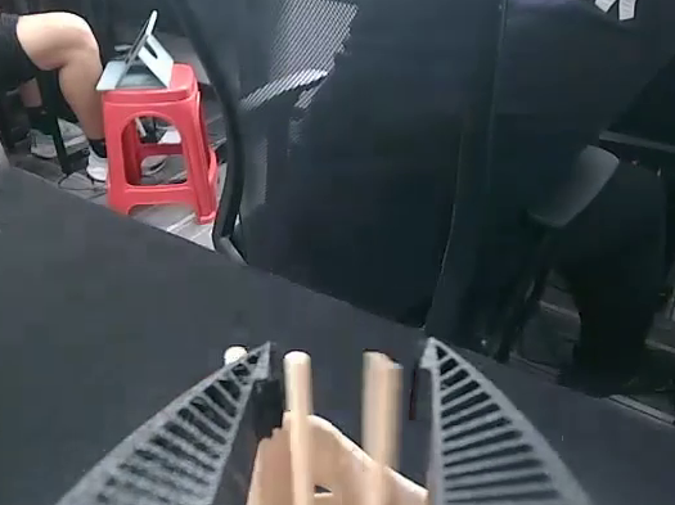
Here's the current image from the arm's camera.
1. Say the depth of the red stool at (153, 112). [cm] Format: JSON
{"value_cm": 148.3}
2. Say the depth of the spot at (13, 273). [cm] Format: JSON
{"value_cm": 44.0}
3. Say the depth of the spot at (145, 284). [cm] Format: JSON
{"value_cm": 43.3}
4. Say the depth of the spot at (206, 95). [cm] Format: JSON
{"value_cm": 179.8}
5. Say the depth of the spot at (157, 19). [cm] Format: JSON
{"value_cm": 179.8}
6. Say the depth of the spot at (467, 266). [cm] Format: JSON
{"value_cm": 66.9}
